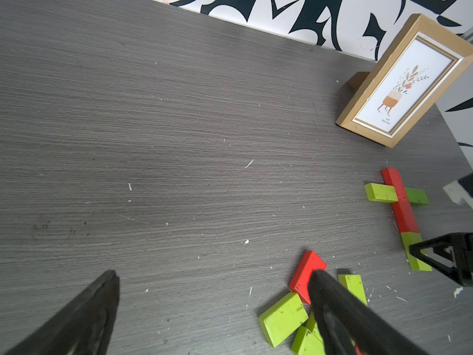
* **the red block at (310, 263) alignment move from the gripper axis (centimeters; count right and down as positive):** [14.3, 15.0]
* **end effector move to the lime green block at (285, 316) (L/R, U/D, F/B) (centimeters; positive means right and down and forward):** [9.3, 17.5, 8.1]
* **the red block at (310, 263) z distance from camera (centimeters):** 28.3
